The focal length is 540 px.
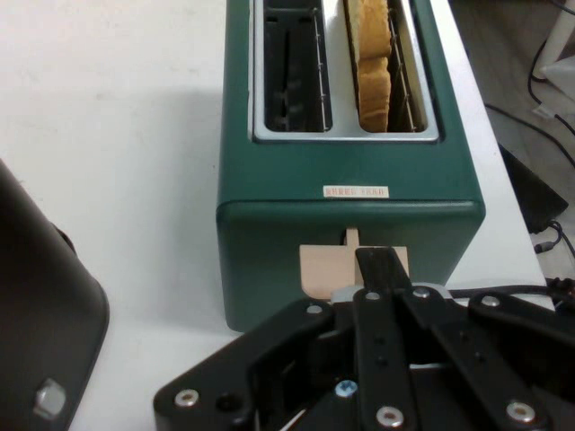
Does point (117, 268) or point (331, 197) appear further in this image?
point (117, 268)

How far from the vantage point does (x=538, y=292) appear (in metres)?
0.40

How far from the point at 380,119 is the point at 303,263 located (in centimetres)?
9.0

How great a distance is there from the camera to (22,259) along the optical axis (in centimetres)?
26.1

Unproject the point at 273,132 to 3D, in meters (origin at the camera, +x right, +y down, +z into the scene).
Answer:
(-0.007, -0.041, 0.267)

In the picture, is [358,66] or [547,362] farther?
[358,66]

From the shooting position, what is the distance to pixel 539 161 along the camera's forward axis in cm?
117.8

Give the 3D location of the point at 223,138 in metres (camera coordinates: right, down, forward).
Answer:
(-0.032, -0.038, 0.269)

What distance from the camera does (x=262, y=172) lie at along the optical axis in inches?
9.99

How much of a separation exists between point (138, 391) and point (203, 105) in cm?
25.4

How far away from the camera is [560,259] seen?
105.1 cm

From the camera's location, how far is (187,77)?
19.97 inches

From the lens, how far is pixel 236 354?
12.6cm

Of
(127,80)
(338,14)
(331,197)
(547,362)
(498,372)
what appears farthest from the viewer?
(127,80)

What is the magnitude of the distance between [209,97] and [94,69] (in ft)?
0.37

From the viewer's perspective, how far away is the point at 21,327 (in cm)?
26.8

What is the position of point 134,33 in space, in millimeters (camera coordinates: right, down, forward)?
(-151, -178, 538)

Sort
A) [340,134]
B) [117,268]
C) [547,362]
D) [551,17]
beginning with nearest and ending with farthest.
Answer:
[547,362], [340,134], [117,268], [551,17]

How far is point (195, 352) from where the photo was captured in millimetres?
367

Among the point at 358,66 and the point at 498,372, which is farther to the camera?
the point at 358,66

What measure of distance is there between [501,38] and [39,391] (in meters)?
1.41

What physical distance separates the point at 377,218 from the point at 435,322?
118 mm

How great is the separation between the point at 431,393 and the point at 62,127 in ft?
1.42
